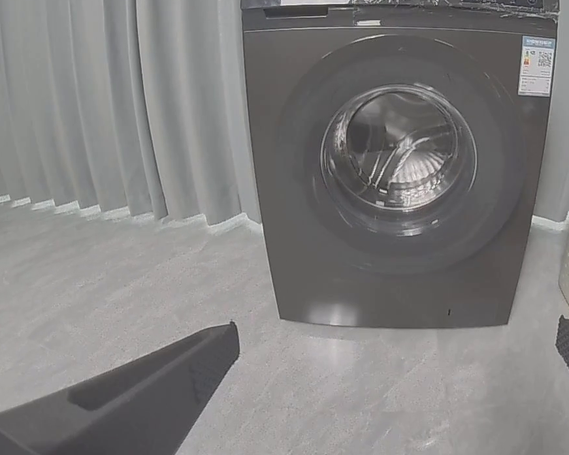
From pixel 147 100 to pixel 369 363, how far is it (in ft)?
3.774

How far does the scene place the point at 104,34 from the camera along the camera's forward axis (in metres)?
1.146

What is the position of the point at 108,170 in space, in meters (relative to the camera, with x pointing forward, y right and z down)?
(1.499, -0.791, -0.221)

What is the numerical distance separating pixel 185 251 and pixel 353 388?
802 mm

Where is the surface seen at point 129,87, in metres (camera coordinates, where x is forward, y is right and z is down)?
(1.272, -0.635, -0.512)

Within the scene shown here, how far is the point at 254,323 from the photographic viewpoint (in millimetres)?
946

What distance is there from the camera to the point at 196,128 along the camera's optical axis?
1.250 m

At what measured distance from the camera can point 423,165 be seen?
594 millimetres

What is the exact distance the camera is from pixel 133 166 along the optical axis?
142.4 centimetres

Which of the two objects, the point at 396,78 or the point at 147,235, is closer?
the point at 396,78

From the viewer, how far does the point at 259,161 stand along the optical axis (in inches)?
27.49

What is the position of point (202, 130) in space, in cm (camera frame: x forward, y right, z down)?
(126.2, -31.4, -34.8)

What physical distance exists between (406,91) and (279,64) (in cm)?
23.6

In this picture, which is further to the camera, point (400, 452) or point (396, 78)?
point (400, 452)

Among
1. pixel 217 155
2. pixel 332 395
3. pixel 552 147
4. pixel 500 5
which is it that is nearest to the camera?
pixel 500 5

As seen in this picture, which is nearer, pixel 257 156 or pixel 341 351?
pixel 257 156

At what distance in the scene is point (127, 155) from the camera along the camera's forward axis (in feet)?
4.575

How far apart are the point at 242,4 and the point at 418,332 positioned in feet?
2.726

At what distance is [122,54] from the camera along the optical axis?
1.204 metres

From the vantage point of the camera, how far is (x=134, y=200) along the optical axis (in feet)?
4.903

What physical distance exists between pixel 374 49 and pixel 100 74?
4.024ft

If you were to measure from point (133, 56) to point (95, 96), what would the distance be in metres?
0.321

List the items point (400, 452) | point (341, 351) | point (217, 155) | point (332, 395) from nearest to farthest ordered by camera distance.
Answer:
point (400, 452), point (332, 395), point (341, 351), point (217, 155)
